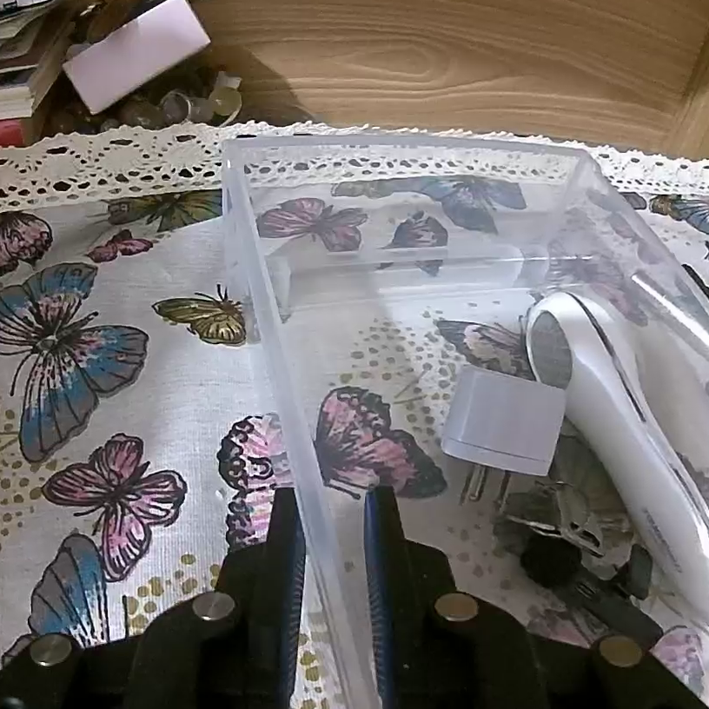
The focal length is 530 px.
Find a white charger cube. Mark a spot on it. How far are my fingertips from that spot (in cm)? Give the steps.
Where the fingertips would meet: at (336, 507), depth ≈ 13.1 cm
White charger cube: at (503, 421), depth ≈ 15.9 cm
Ahead = object depth - fingertip depth = 15.9 - 13.1 = 2.8 cm
Right of the fingertips ≈ 5.2 cm
Down from the fingertips ≈ -1.8 cm
Straight-line distance = sqrt(ahead^2 + right^2 + down^2) = sqrt(2.8^2 + 5.2^2 + (-1.8)^2) = 6.2 cm
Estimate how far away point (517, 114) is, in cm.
38.6
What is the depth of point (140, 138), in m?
0.230
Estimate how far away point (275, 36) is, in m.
0.301
